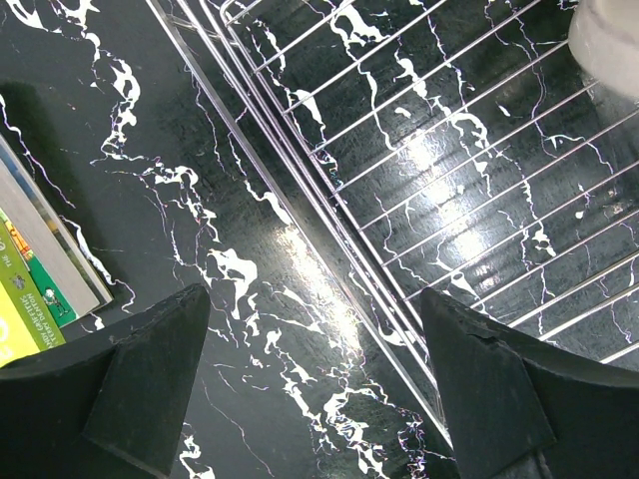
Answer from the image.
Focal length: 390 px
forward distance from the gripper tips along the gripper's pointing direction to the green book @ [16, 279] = 6 cm.
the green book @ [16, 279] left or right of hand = Left.
